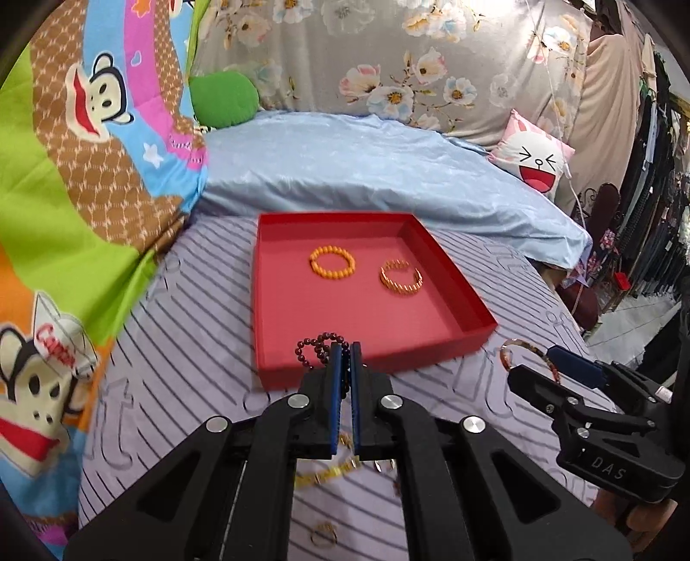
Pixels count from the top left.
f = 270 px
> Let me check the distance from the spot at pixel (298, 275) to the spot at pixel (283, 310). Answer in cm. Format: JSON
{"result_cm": 6.2}
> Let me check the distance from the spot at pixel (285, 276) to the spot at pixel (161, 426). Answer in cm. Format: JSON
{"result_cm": 23.1}
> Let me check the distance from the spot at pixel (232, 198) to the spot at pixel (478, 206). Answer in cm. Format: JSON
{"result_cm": 54.8}
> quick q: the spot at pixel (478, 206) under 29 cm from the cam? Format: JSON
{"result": false}
